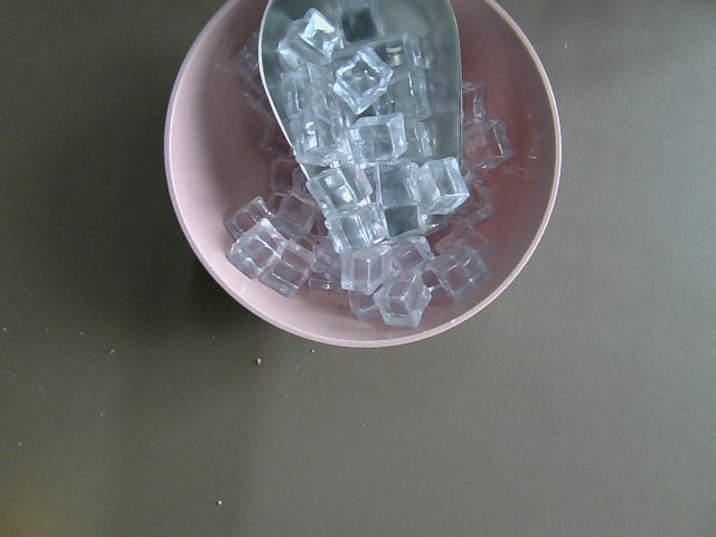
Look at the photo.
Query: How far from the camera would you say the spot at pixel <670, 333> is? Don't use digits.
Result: Thirty-six centimetres.
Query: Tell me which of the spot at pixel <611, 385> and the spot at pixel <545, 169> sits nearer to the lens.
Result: The spot at pixel <545, 169>.
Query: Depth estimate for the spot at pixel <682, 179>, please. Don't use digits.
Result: Thirty-seven centimetres.
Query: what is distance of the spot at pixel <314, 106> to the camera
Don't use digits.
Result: Twenty-six centimetres.
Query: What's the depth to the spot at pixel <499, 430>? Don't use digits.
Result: Thirty-six centimetres.
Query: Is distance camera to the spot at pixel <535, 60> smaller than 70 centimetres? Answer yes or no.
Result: Yes.
